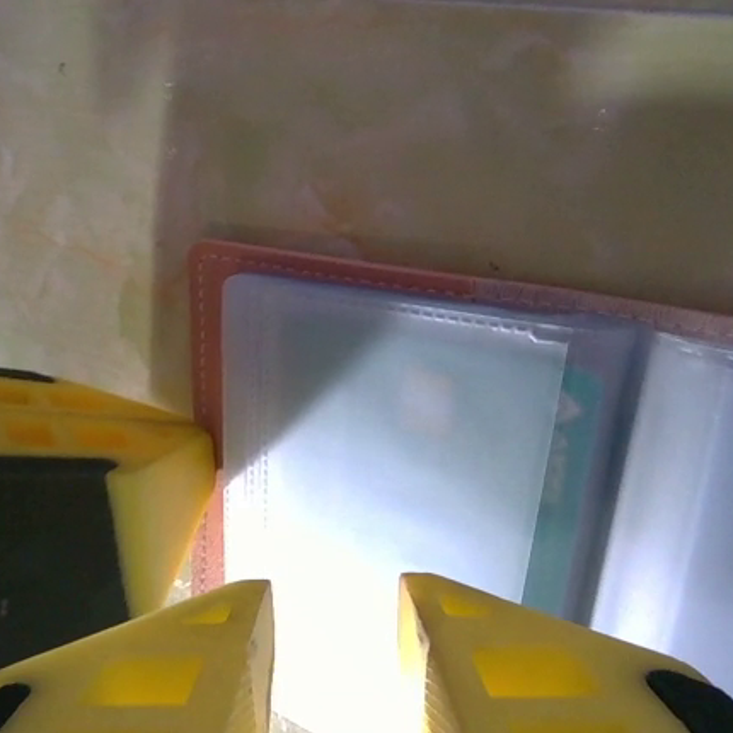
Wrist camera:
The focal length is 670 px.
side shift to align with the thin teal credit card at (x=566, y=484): Right by 0.04 m
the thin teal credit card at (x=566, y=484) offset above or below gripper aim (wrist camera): Up by 0.01 m
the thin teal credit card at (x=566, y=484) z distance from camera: 0.10 m
